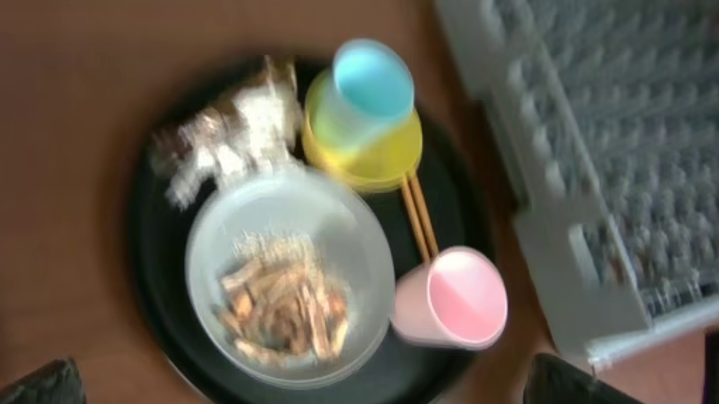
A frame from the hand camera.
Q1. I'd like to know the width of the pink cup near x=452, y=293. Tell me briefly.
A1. 90 mm wide.

